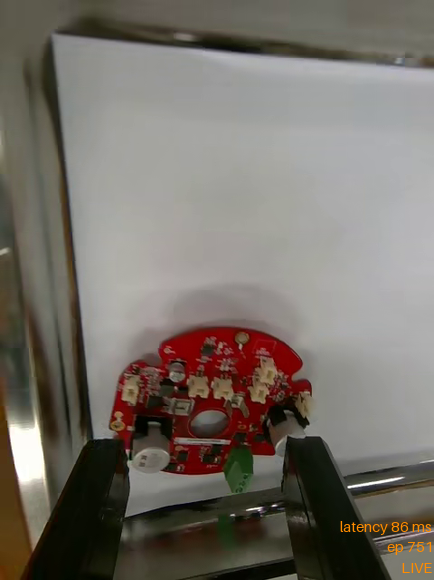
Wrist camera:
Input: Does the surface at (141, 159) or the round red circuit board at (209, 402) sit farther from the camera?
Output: the round red circuit board at (209, 402)
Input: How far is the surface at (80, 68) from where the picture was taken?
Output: 12.1 centimeters
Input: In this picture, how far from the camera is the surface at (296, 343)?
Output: 17.3 centimeters
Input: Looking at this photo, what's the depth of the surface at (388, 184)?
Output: 15.9 centimeters
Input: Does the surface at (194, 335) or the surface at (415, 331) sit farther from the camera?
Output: the surface at (415, 331)
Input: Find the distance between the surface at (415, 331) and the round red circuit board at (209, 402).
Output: 11.5 centimeters
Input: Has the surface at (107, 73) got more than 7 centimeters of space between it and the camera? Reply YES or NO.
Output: YES
